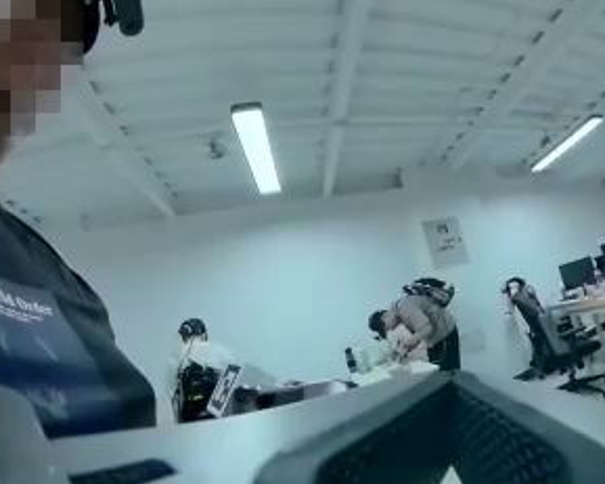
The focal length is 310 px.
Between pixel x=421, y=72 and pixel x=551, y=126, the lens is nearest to pixel x=421, y=72.
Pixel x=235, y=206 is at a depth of 3.66 metres.
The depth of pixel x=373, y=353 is 3.02 metres.
